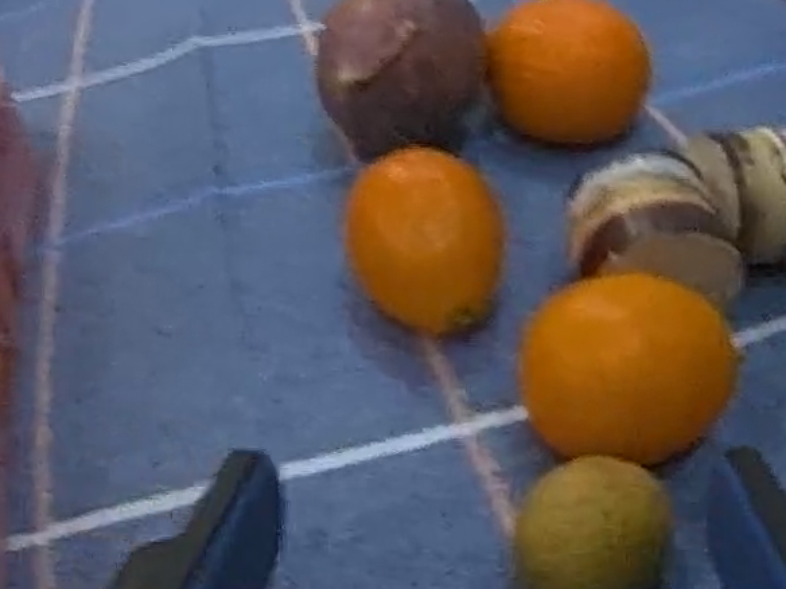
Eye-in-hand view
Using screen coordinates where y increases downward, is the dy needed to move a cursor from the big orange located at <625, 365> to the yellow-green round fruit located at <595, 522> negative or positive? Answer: Positive.
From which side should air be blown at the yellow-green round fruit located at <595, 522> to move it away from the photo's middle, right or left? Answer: Left.
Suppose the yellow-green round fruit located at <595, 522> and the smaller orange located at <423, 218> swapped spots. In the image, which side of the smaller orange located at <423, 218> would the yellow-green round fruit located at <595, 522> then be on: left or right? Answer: Left.
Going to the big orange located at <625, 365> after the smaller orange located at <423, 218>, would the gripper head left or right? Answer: Right.
